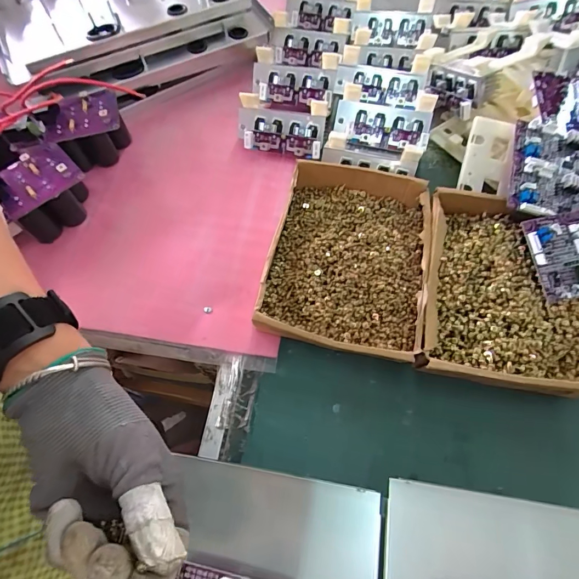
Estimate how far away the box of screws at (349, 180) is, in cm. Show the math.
Edge pixels: (370, 169), (336, 350)
True size ≈ 21.6 cm
Apparent size = √((370 − 336)² + (350 − 169)²) = 184 px
Focal length ≈ 370 px
Distance from the camera = focal length × true size ÷ apparent size = 370 × 21.6 ÷ 184 = 43.4 cm
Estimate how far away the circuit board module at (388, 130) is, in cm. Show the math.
Edge pixels: (334, 121), (428, 136)
True size ≈ 12.7 cm
Apparent size = √((428 − 334)² + (136 − 121)²) = 95 px
Distance from the camera = focal length × true size ÷ apparent size = 370 × 12.7 ÷ 95 = 49.5 cm
